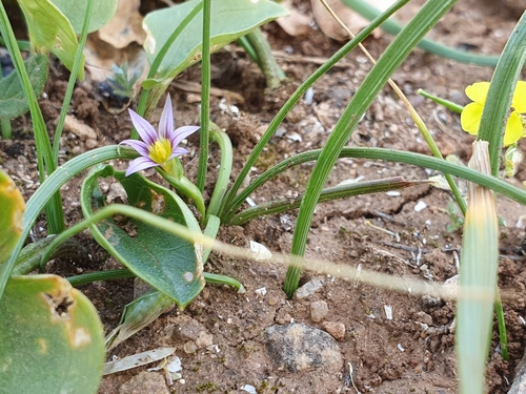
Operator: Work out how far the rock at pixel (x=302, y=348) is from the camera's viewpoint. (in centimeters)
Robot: approximately 17.4 cm
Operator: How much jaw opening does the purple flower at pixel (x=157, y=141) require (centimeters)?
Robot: approximately 1.5 cm
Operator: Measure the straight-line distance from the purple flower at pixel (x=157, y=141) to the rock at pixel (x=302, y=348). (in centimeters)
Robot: approximately 4.8 cm
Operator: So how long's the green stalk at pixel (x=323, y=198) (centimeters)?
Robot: approximately 3.8 cm
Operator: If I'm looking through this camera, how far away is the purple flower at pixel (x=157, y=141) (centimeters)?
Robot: approximately 17.4 cm
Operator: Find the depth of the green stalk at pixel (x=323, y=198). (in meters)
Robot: approximately 0.174 m
